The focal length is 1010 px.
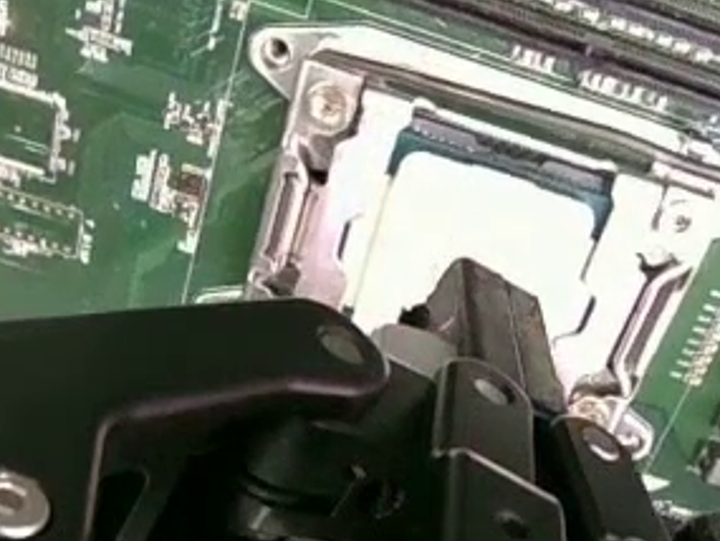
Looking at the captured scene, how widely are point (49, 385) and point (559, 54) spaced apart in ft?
0.413

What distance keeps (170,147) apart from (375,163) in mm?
42

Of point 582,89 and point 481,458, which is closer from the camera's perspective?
point 481,458

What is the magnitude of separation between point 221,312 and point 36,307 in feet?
0.402

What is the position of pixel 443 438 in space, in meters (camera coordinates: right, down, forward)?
(0.009, 0.018, 0.106)

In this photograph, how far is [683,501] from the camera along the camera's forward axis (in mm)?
221

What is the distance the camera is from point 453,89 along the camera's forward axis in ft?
0.620

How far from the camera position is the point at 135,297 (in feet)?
0.711

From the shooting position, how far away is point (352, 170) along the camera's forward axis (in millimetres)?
193

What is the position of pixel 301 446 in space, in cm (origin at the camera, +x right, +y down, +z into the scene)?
(-0.6, 1.9, 10.9)

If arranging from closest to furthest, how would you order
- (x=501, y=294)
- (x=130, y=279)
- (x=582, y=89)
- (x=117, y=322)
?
(x=117, y=322)
(x=501, y=294)
(x=582, y=89)
(x=130, y=279)

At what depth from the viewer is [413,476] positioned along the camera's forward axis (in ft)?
0.349

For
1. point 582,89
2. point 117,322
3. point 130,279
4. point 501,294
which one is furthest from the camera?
point 130,279

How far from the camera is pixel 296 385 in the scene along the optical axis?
10.5cm

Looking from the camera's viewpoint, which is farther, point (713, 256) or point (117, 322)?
point (713, 256)

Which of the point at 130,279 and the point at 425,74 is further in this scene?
the point at 130,279

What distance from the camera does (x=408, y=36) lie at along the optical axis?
18.7 centimetres

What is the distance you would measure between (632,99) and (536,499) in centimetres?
10.8

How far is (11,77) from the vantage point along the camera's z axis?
201mm

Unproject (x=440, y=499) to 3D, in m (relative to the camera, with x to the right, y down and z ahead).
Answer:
(0.008, 0.022, 0.093)

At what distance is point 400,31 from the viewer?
0.614 feet

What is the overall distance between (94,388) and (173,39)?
0.388 ft

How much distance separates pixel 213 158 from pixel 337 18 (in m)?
0.037
